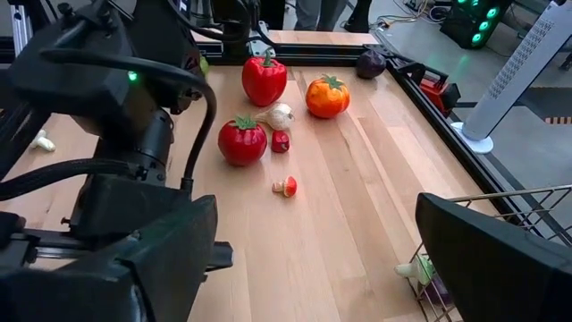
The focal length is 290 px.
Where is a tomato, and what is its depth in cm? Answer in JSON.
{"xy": [241, 141], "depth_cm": 40.6}
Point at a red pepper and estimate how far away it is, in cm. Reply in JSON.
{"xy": [264, 80], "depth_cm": 50.7}
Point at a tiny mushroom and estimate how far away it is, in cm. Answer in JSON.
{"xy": [286, 186], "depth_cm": 41.2}
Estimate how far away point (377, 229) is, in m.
0.40
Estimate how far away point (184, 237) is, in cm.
8.2
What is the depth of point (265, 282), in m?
0.33
